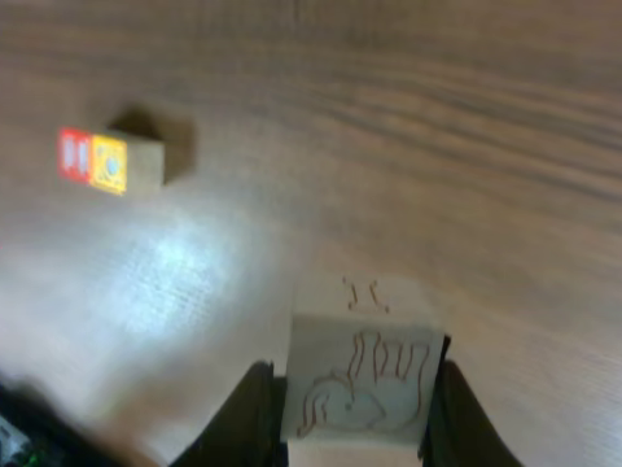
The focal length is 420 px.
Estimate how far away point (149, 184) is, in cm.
26.8
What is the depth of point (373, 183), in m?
0.21
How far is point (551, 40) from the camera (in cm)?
16.8
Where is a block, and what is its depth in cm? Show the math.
Pixel: (367, 332)
Endpoints: (289, 354), (436, 367)
Span in the image = sqrt((436 - 289)**2 + (367 - 354)**2) = 148 px
Actual span ~ 3.0 cm
Depth = focal length * actual span / span in the image = 420 * 3.0 / 148 = 8.5 cm
